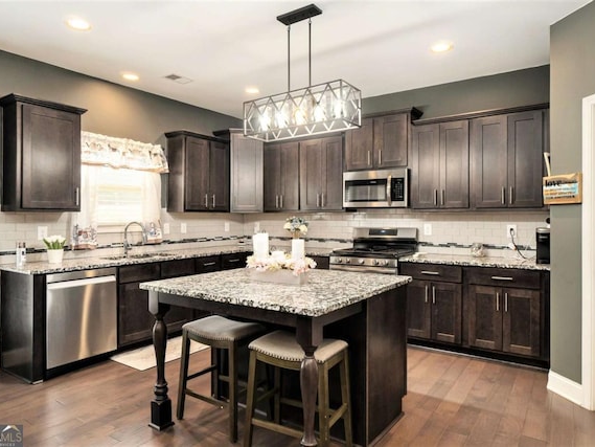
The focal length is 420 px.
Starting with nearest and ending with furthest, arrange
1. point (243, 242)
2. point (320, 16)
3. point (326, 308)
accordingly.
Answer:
point (326, 308) → point (320, 16) → point (243, 242)

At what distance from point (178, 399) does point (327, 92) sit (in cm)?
227

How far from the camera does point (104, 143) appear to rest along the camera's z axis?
4.42m

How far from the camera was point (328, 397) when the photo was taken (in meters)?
2.46

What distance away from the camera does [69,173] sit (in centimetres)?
386

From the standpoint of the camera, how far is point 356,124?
2.77m

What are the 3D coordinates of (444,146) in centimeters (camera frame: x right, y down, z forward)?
(155, -81, 441)

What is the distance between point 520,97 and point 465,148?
2.41 feet

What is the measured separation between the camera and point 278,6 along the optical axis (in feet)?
9.67

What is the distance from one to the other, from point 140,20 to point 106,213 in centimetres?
215

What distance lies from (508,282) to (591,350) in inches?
36.0

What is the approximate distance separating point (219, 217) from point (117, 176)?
1681 millimetres

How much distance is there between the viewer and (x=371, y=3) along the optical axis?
2.91 meters

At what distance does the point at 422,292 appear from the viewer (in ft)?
13.9

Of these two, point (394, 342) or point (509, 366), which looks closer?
point (394, 342)

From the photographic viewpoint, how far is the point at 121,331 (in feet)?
13.1

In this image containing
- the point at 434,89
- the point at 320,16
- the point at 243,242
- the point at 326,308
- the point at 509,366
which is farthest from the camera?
the point at 243,242

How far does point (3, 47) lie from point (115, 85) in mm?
1123

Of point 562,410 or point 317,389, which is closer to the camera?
point 317,389

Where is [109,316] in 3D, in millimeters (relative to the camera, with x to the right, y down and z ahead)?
(-1757, 868, 3860)

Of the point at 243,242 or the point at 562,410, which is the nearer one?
the point at 562,410

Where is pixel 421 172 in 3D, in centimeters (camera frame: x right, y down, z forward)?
(135, -56, 455)

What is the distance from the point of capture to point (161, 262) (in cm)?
432
